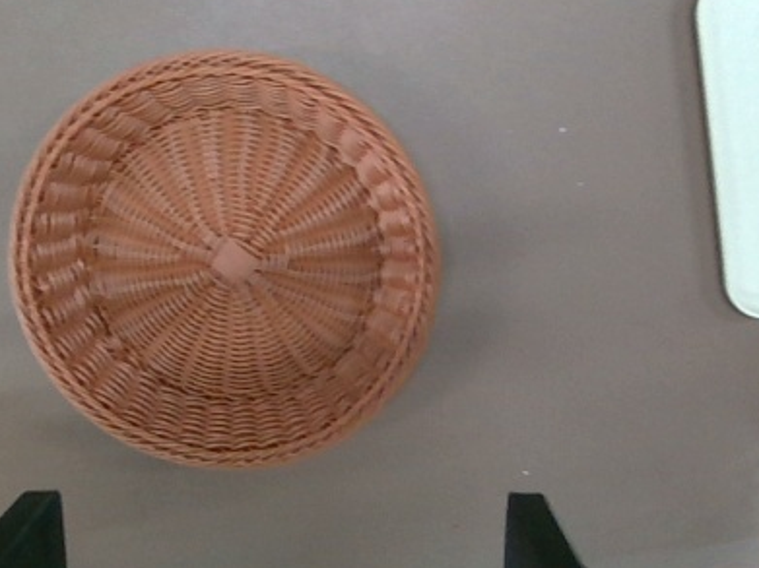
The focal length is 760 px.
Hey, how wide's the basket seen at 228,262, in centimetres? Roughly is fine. 29 cm
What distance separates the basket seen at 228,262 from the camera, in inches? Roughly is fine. 22 in
